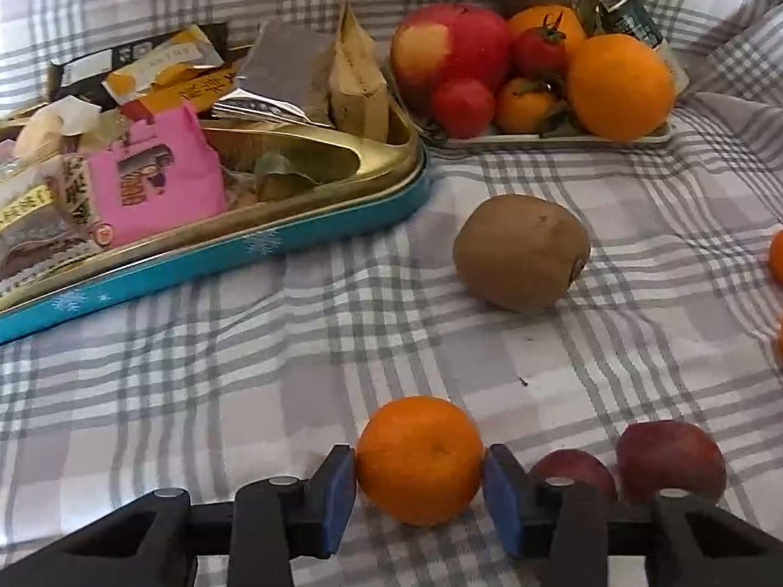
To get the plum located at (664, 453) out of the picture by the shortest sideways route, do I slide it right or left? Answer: Right
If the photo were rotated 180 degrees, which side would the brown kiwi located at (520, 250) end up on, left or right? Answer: Left
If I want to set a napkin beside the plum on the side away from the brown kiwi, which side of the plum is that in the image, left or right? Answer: Right
